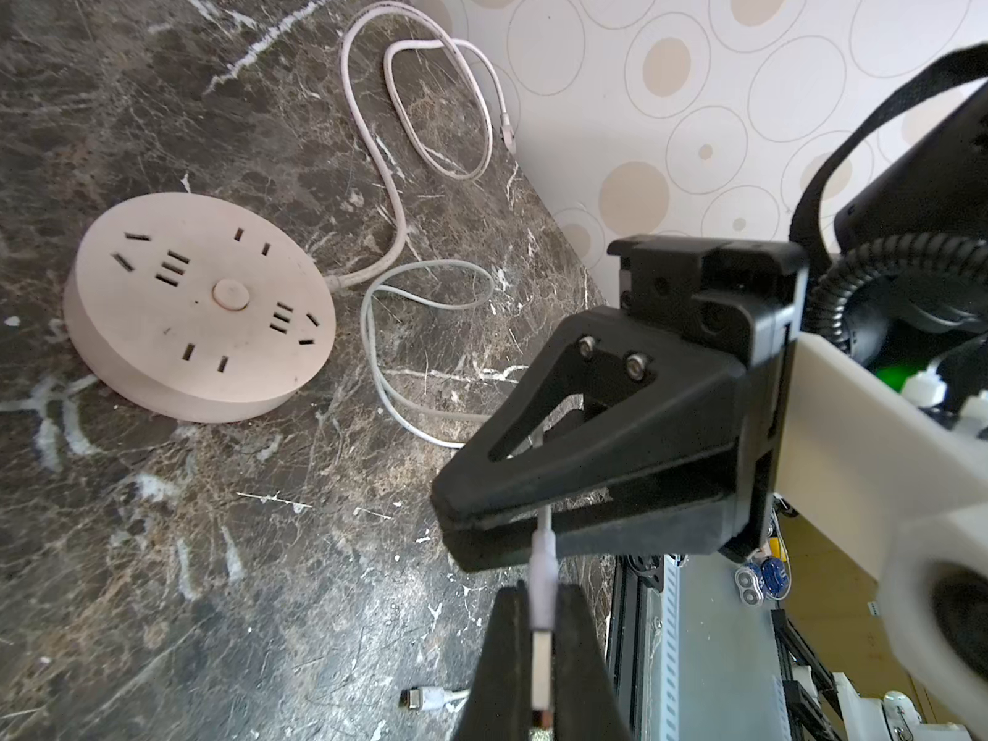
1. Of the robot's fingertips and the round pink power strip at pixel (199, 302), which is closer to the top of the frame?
The round pink power strip at pixel (199, 302) is nearer the top of the frame than the robot's fingertips.
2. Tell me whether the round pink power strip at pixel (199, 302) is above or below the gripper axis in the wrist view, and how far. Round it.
In the wrist view, the vertical jog that puts the tool tip in line with the round pink power strip at pixel (199, 302) is 3 centimetres up.
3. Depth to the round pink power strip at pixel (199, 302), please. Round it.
The z-distance from the camera to the round pink power strip at pixel (199, 302) is 18 centimetres.
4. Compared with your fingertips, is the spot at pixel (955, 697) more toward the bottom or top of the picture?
The spot at pixel (955, 697) is closer to the bottom edge than the fingertips.
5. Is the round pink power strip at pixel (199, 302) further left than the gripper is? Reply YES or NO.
YES
